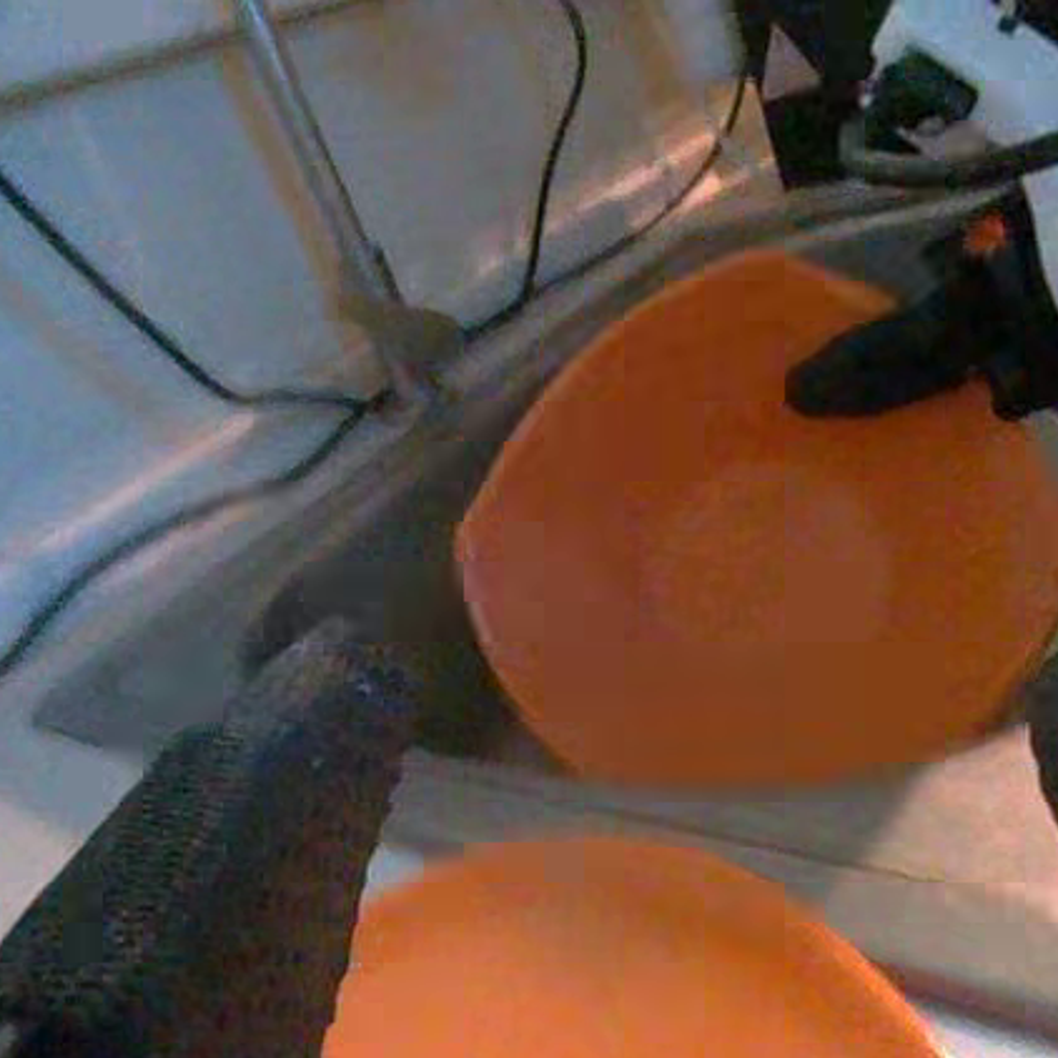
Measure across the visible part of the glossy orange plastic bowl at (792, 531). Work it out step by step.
Real span ≈ 17.2 cm
Edges: (566, 758), (921, 403)
Apparent span = √((921 − 566)² + (758 − 403)²) = 502 px
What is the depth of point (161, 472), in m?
0.510
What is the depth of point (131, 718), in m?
0.373
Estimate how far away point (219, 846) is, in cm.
6.7
